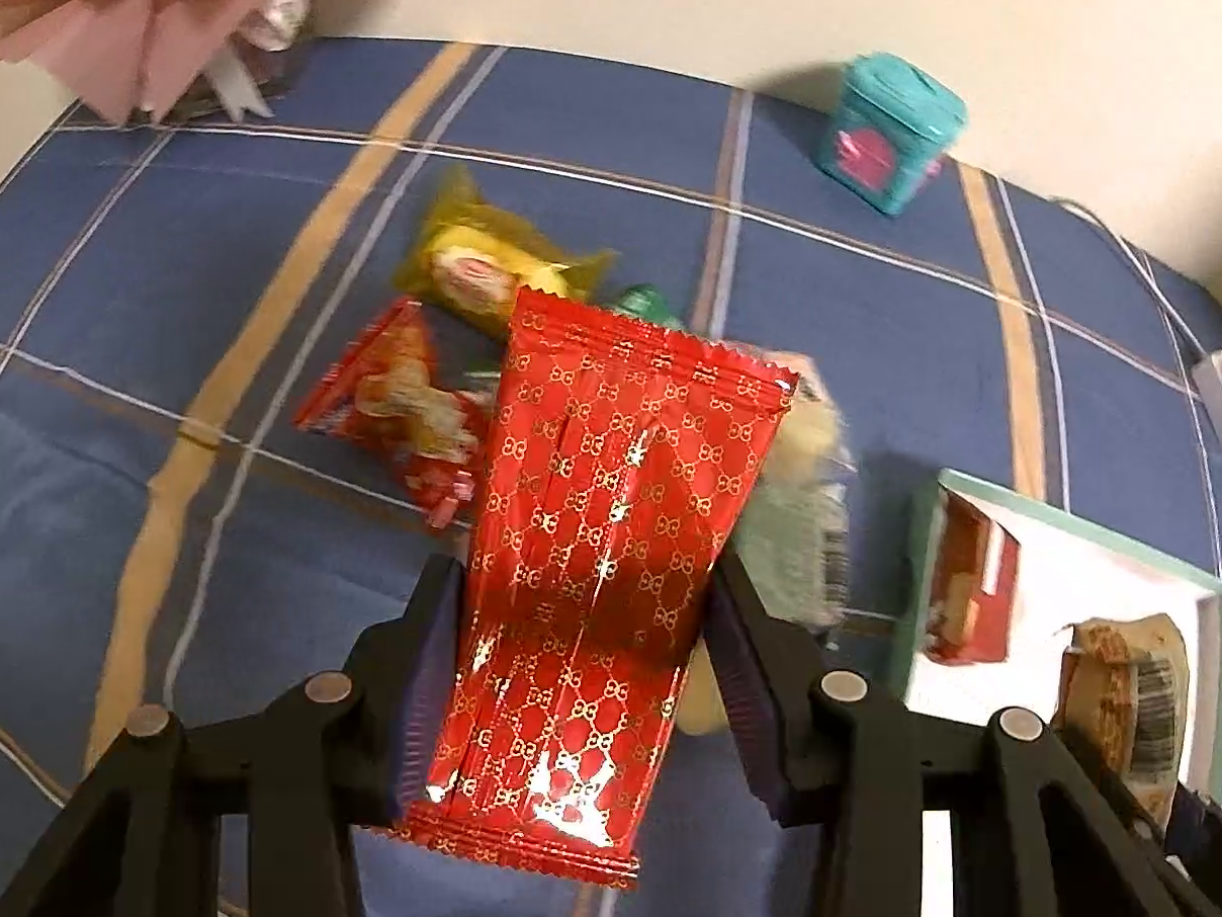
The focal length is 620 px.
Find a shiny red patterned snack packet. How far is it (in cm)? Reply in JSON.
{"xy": [628, 443], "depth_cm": 11.5}
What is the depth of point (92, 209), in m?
0.344
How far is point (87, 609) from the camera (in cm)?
21.9
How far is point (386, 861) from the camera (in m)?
0.187
